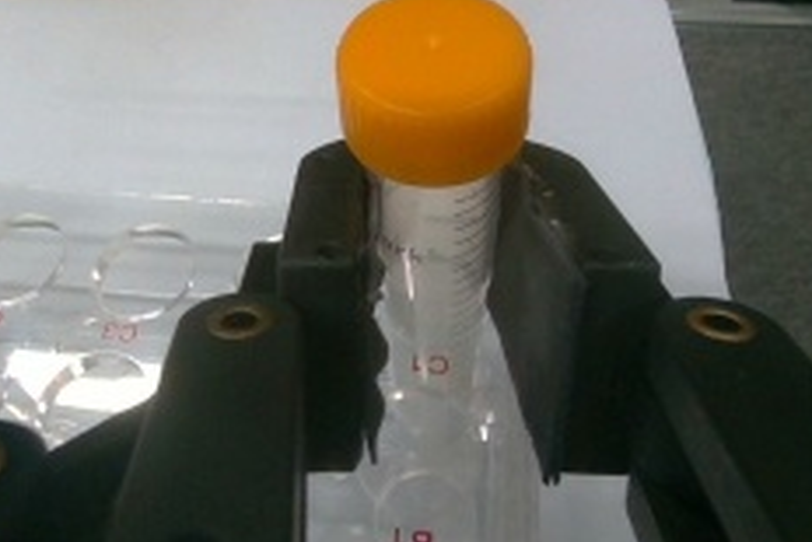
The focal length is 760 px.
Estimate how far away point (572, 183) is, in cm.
8.9
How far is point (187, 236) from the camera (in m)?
0.215
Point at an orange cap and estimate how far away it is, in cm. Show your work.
Position in the image: (435, 47)
Endpoints: (341, 87), (526, 87)
Apparent size = 526 - 341 = 185 px
True size ≈ 1.6 cm
Depth = focal length * true size / apparent size = 760 * 1.6 / 185 = 6.6 cm
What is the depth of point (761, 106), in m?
1.020
